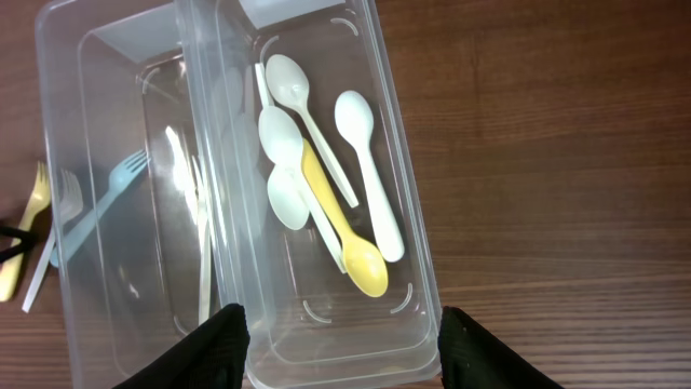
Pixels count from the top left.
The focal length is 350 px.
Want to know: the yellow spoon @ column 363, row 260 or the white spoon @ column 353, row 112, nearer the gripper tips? The yellow spoon.
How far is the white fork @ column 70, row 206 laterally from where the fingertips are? Left 11.7 inches.
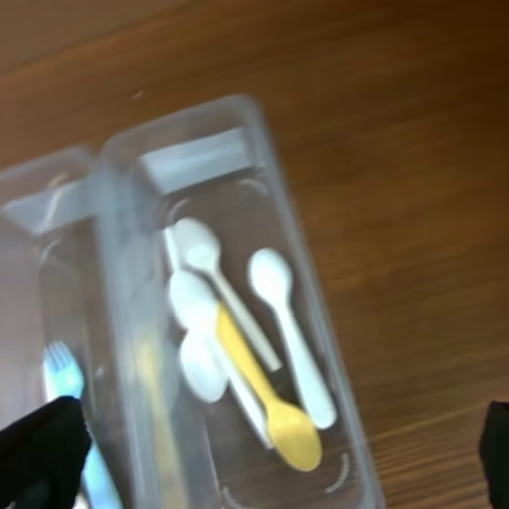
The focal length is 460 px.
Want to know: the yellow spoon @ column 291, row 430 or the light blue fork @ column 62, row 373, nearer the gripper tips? The yellow spoon.
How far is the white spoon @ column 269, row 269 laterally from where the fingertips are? Left 0.5 inches.
